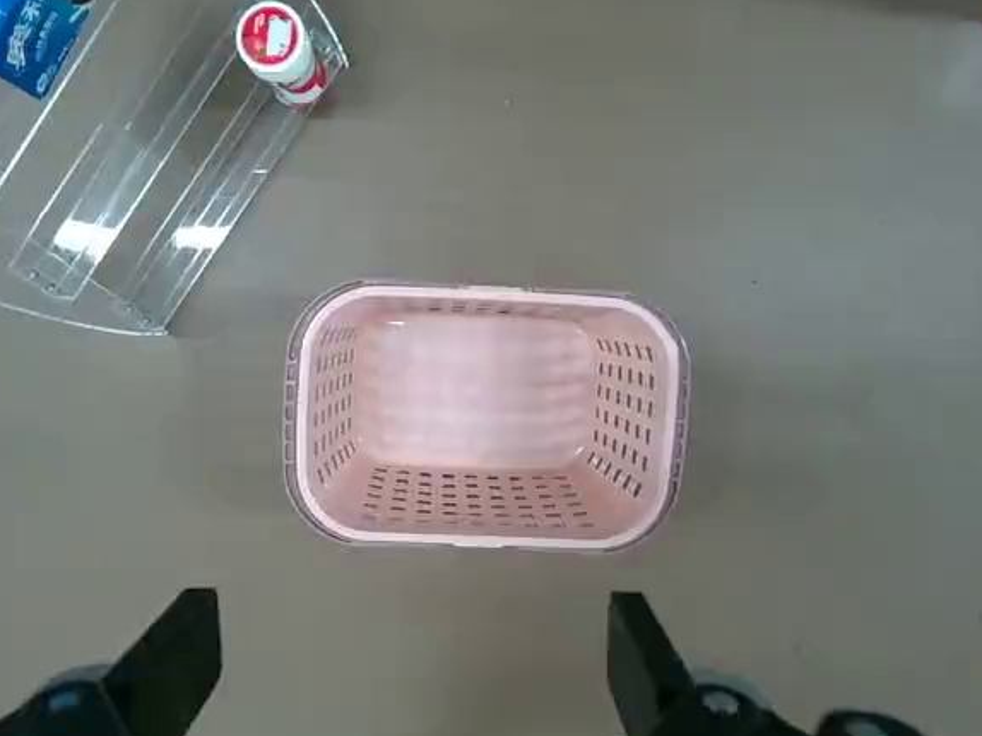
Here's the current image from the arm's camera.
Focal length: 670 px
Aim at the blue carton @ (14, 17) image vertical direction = Up
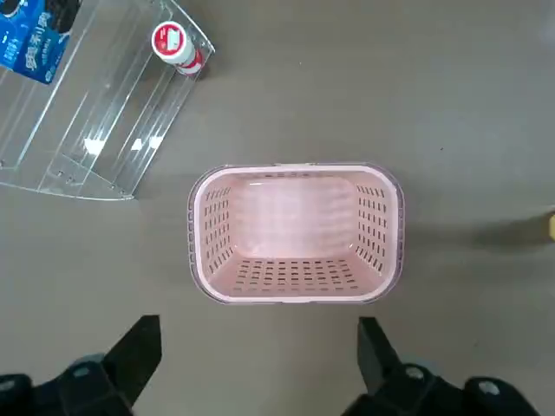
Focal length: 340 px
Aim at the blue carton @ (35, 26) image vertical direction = Up
